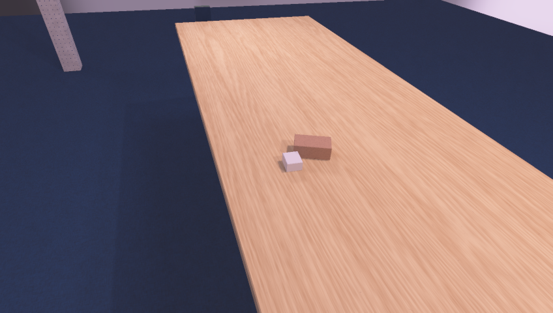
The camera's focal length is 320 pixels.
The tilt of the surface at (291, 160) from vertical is 88°.
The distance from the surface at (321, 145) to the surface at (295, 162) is 3.0 inches.
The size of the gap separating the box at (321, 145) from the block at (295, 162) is 0.2 inches.
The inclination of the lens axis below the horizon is 38°.
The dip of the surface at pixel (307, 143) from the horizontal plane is 1°.
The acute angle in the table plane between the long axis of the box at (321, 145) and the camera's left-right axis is 5°.
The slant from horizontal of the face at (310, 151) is 90°.
